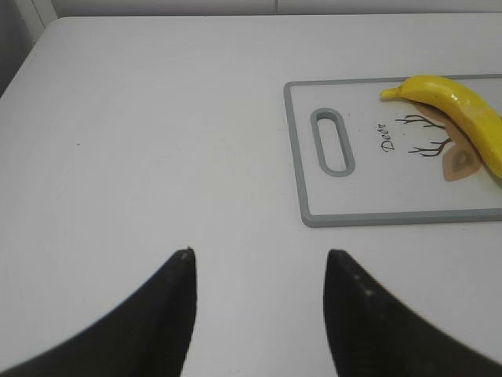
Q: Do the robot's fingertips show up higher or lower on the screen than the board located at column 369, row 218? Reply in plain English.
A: The robot's fingertips are lower in the photo.
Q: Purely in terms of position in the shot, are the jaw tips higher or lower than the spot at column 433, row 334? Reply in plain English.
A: In the shot, the jaw tips appear higher than the spot at column 433, row 334.
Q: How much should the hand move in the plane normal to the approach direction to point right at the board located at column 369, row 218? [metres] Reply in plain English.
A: To line the gripper up with the board located at column 369, row 218 in its own frame, it should move 0.113 m right and 0.102 m down.
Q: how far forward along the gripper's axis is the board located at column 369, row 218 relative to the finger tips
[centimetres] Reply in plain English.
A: Only counting the approach direction, the board located at column 369, row 218 is forward of the fingertip plane by 24.8 cm.
